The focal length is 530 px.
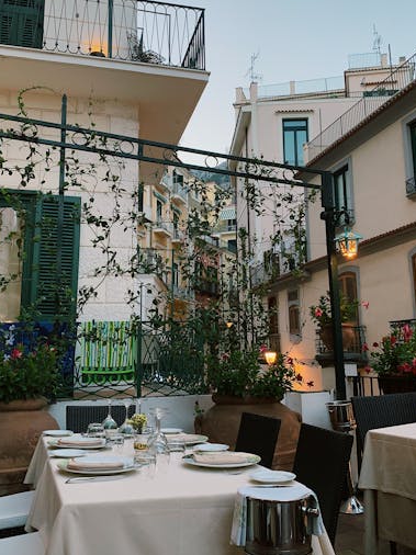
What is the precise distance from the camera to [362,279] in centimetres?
1387

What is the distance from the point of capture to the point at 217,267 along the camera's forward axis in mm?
5422

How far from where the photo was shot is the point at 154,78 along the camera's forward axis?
6.86 metres

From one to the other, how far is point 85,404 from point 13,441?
2.22 feet

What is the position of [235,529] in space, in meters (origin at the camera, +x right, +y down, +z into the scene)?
(0.09, 0.84, 1.83)

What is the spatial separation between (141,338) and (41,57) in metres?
3.90

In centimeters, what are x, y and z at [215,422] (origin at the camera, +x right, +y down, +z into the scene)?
(6, 117, 437)

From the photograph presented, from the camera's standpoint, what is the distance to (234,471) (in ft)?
7.70

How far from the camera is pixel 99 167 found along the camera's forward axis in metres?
6.85

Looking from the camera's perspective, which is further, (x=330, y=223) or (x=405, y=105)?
(x=405, y=105)

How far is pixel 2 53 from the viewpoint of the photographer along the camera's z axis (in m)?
6.28

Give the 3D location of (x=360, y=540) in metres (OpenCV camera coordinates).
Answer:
(1.02, 1.76, 3.67)

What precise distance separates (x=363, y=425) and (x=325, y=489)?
155 cm

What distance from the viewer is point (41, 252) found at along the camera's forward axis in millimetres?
6376

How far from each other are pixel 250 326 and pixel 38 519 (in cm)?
316

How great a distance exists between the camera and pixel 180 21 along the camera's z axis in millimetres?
7547

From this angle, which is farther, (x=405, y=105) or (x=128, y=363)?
(x=405, y=105)

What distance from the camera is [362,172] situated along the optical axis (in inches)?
552

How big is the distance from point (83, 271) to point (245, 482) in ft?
16.2

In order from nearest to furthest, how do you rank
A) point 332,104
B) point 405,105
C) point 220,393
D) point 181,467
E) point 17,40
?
1. point 181,467
2. point 220,393
3. point 17,40
4. point 405,105
5. point 332,104

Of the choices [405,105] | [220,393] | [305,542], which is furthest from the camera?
[405,105]

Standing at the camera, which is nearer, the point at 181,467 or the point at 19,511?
the point at 181,467

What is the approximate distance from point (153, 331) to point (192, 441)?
1.98 metres
